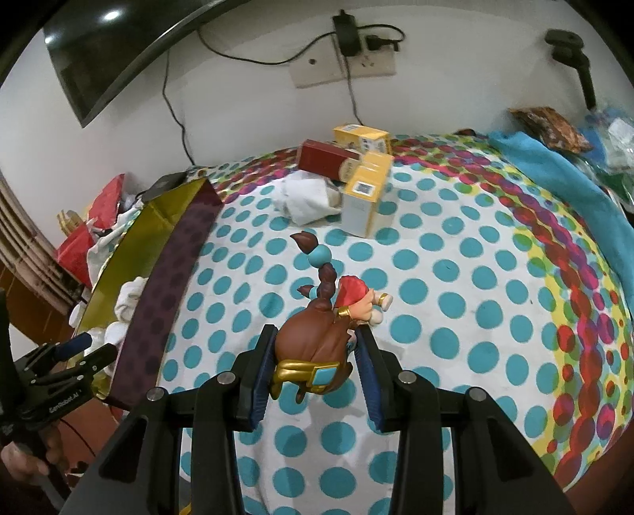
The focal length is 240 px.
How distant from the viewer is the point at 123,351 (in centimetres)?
16.3

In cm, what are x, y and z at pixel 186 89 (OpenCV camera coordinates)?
(-26.9, -37.2, 34.7)

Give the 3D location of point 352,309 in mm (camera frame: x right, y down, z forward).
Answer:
(16, 18, 108)

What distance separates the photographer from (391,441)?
4.96 inches

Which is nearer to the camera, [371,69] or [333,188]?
[333,188]

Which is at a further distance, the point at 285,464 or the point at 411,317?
the point at 411,317

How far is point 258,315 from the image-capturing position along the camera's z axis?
0.218m

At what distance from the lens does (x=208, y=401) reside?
0.211ft

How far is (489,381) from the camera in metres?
0.127

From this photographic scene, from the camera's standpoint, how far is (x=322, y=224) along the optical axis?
0.890 feet

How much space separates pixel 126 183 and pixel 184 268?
61.6 cm

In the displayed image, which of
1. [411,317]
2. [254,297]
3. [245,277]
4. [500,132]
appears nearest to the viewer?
[411,317]

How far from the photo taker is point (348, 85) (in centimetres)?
32.2

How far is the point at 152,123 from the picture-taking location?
41.2cm

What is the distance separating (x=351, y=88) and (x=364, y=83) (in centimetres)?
2.5

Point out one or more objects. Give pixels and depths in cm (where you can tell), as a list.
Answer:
- blue towel [555, 166]
- brown-haired toy figurine [313, 344]: 9.6 cm
- tray [174, 245]: 25.7 cm

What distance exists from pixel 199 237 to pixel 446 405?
12.94 inches

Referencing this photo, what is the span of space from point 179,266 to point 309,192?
177 millimetres
